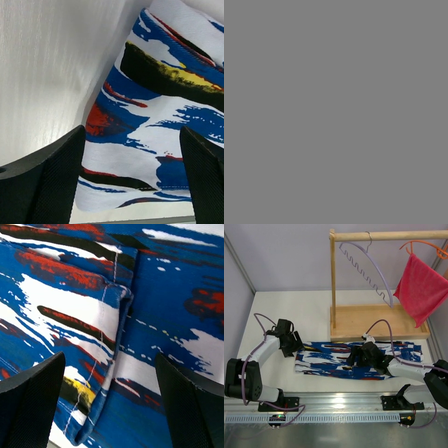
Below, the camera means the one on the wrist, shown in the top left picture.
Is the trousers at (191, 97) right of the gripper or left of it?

Right.

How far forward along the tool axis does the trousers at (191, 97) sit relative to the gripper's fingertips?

1.6 inches.

